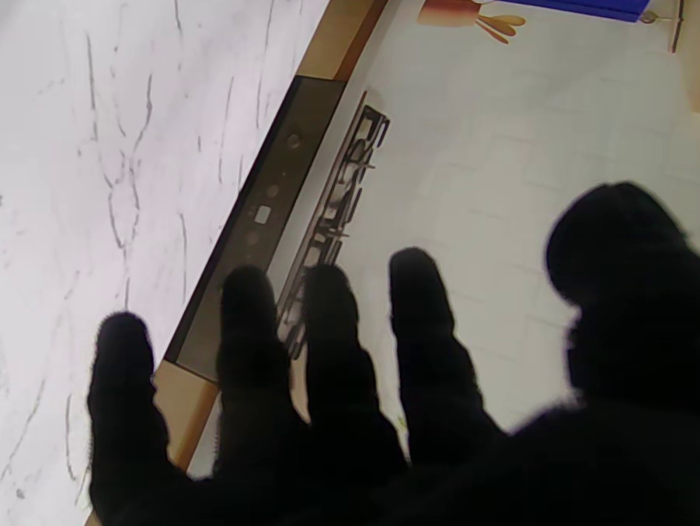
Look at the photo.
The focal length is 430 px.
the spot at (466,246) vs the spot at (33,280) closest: spot at (33,280)
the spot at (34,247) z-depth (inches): 9.4
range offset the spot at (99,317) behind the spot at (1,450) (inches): 2.7
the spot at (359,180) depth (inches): 26.3
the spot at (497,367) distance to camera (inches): 23.5
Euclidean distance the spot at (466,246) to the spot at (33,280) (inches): 21.7
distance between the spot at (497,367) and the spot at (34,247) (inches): 21.6
